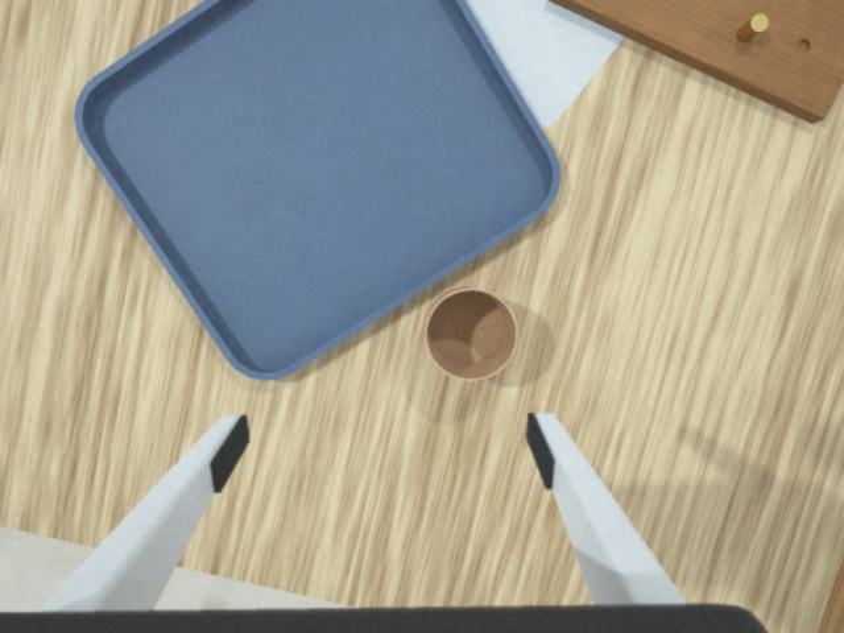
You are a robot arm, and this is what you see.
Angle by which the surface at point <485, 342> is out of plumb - 90°
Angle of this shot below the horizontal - 85°
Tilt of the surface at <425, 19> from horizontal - 0°
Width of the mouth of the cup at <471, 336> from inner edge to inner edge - 2 in
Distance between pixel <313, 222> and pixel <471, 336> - 6 in
